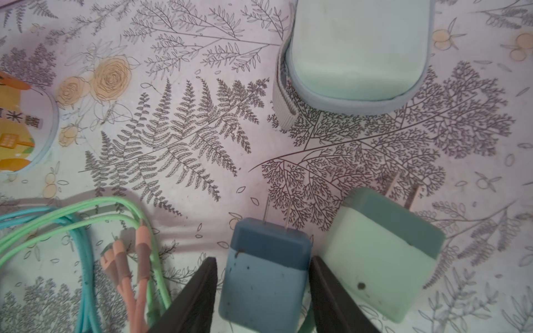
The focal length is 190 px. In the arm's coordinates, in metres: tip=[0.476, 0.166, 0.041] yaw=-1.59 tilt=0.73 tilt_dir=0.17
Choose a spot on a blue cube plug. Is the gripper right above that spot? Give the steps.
Blue cube plug: at (265, 274)
Going straight down, the gripper lands at: (261, 268)
Offset right in the image: about 0.003 m
Offset up in the image: about -0.002 m
Image right, in the arm's axes = (cos(yaw), sin(yaw)) = (cos(-1.59), sin(-1.59)) = (-0.019, -1.000)
Image up, in the arm's axes = (-sin(yaw), cos(yaw)) = (1.000, -0.019)
Move = offset right * image right + offset up * image up = 0.003 * (-0.019, -1.000) + (-0.002) * (1.000, -0.019) = (-0.002, -0.003) m
Target = tip + move = (0.476, 0.166) + (-0.002, -0.003) = (0.474, 0.163) m
Length of the move = sqrt((-0.002)^2 + (-0.003)^2) = 0.004 m
Lined up (within 0.02 m)? 0.004 < 0.02, so yes
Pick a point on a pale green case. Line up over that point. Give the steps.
Pale green case: at (357, 48)
Going straight down, the gripper lands at: (261, 268)
Offset right in the image: about 0.051 m
Offset up in the image: about 0.097 m
Image right, in the arm's axes = (cos(yaw), sin(yaw)) = (cos(-1.59), sin(-1.59)) = (-0.019, -1.000)
Image up, in the arm's axes = (-sin(yaw), cos(yaw)) = (1.000, -0.019)
Move = offset right * image right + offset up * image up = 0.051 * (-0.019, -1.000) + 0.097 * (1.000, -0.019) = (0.096, -0.053) m
Target = tip + move = (0.476, 0.166) + (0.096, -0.053) = (0.572, 0.113) m
Length of the move = sqrt(0.096^2 + (-0.053)^2) = 0.110 m
Lined up to begin with (within 0.02 m)? 0.110 >= 0.02, so no
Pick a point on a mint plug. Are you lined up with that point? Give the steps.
Mint plug: at (380, 259)
Going straight down, the gripper lands at: (261, 268)
Offset right in the image: about 0.056 m
Offset up in the image: about 0.005 m
Image right, in the arm's axes = (cos(yaw), sin(yaw)) = (cos(-1.59), sin(-1.59)) = (-0.019, -1.000)
Image up, in the arm's axes = (-sin(yaw), cos(yaw)) = (1.000, -0.019)
Move = offset right * image right + offset up * image up = 0.056 * (-0.019, -1.000) + 0.005 * (1.000, -0.019) = (0.004, -0.056) m
Target = tip + move = (0.476, 0.166) + (0.004, -0.056) = (0.480, 0.110) m
Length of the move = sqrt(0.004^2 + (-0.056)^2) = 0.056 m
Lined up (within 0.02 m)? 0.056 >= 0.02, so no
